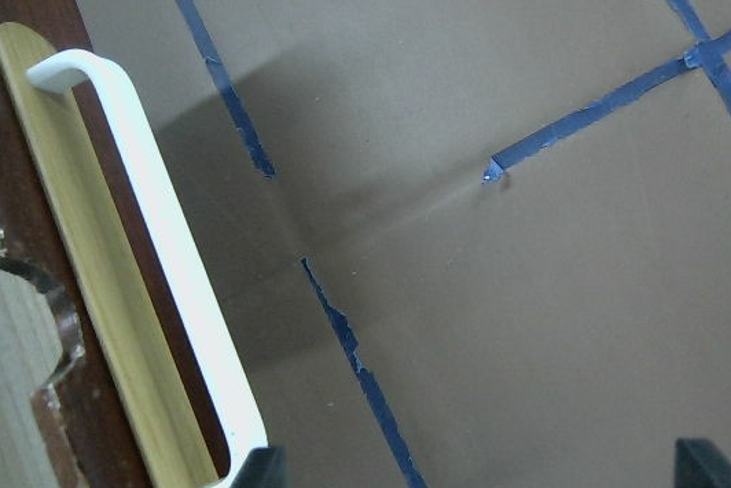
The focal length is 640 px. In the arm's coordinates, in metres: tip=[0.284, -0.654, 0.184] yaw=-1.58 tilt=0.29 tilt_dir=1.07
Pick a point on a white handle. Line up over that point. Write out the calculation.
White handle: pixel (66, 69)
Going straight down, the gripper lands at: (542, 352)
Error right in the image ≈ -0.150 m
Error up in the image ≈ 0.121 m
Image right, in the arm's axes = (cos(yaw), sin(yaw)) = (cos(-1.58), sin(-1.58)) = (-0.009, -1.000)
Image up, in the arm's axes = (-sin(yaw), cos(yaw)) = (1.000, -0.009)
Move = error right · image right + error up · image up = -0.150 · (-0.009, -1.000) + 0.121 · (1.000, -0.009) = (0.122, 0.149) m
Goal = tip + move = (0.284, -0.654) + (0.122, 0.149) = (0.406, -0.505) m
Distance to move = √(0.122² + 0.149²) = 0.193 m
Lined up already (within 0.02 m)? 0.193 ≥ 0.02, so no
